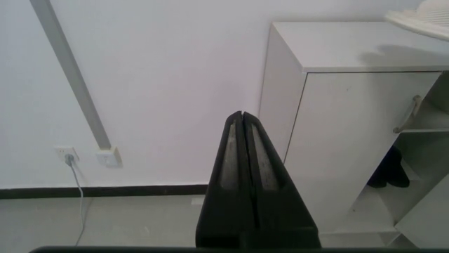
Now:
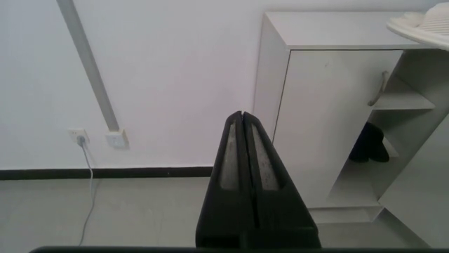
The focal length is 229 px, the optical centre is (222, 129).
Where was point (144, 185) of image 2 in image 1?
[138, 204]
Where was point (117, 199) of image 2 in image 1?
[109, 220]
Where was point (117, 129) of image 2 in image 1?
[109, 147]
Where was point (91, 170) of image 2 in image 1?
[80, 189]
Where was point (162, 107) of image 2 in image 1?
[157, 124]
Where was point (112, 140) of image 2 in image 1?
[103, 158]
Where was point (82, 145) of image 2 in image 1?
[71, 163]
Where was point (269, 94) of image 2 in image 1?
[278, 116]
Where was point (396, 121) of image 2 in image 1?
[416, 140]
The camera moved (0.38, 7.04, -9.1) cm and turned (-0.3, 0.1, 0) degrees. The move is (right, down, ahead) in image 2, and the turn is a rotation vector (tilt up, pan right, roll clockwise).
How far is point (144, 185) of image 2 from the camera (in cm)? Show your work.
Same point in image 1: (138, 204)
Lens distortion: small
With the camera's turn undone = (138, 204) rotated by (0.3, -0.1, 0) degrees = (138, 203)
Shift in y = 203 − 185 = 18 px
Pixels from centre = 203 − 129 = 74 px
Depth = (focal length × move down − pixels from centre × move ahead) / shift = (229 × 7.04 − 74 × (-9.1)) / 18 = (1612.16 − (-673.4)) / 18 = 2285.56 / 18 = 127.0 cm
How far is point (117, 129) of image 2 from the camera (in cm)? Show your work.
Same point in image 1: (109, 147)
Lens distortion: small
With the camera's turn undone = (109, 147) rotated by (0.3, -0.1, 0) degrees = (109, 146)
Shift in y = 146 − 129 = 17 px
Pixels from centre = 146 − 129 = 17 px
Depth = (focal length × move down − pixels from centre × move ahead) / shift = (229 × 7.04 − 17 × (-9.1)) / 17 = (1612.16 − (-154.7)) / 17 = 1766.86 / 17 = 103.9 cm
